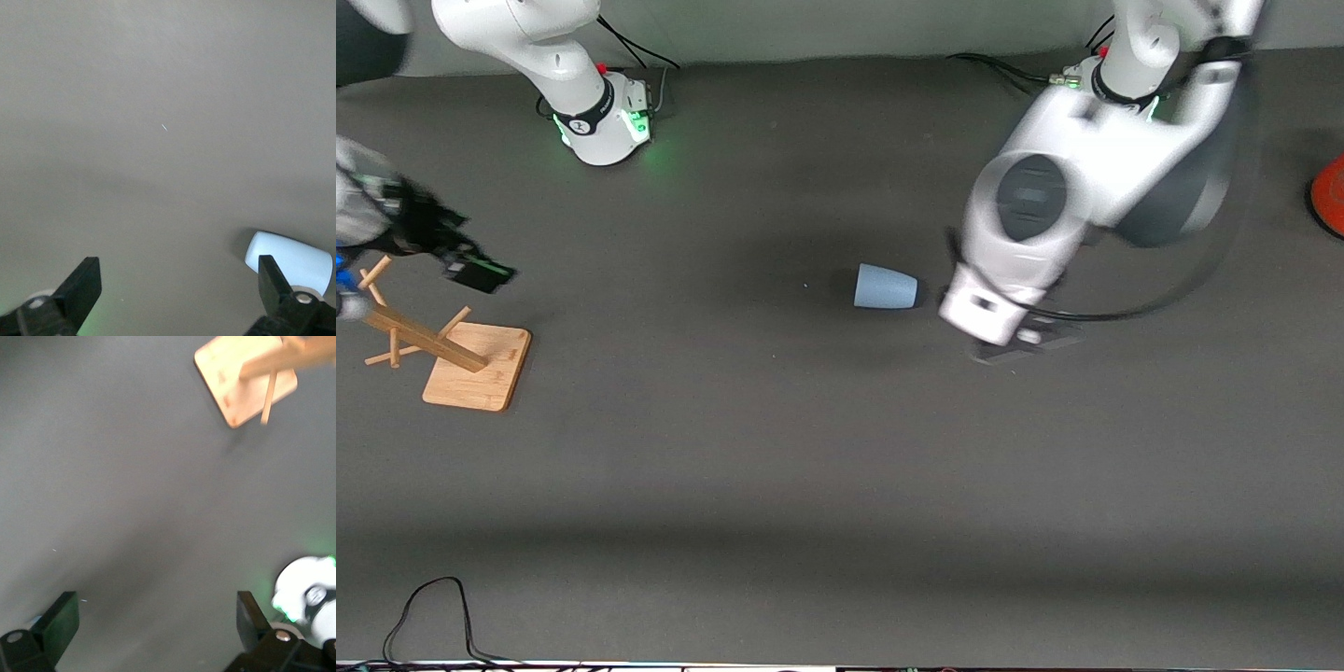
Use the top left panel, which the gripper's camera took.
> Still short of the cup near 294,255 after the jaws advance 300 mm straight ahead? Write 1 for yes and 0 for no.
0
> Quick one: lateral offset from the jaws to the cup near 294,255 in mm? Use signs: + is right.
+143
